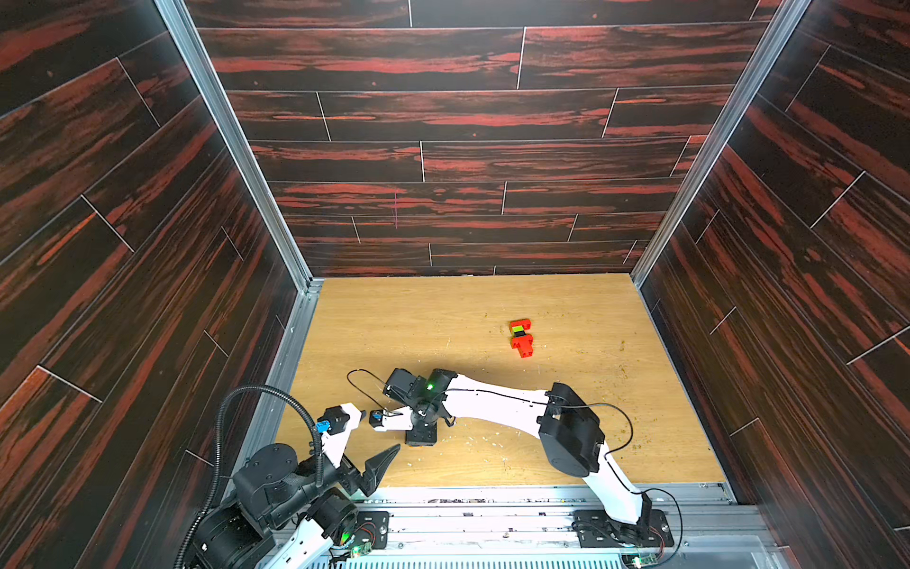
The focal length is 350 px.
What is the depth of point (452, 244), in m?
1.13
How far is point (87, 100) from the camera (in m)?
0.53
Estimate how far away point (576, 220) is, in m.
1.06
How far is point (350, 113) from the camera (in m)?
0.82
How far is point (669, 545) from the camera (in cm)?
72.8
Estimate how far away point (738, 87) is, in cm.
78.4
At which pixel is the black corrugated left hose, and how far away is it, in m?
(286, 400), 0.477 m
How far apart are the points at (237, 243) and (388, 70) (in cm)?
55.7
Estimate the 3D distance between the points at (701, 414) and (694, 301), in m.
0.31
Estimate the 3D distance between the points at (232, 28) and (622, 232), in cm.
110.5
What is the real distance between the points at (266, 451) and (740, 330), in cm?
98.2
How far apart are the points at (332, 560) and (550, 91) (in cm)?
111.5
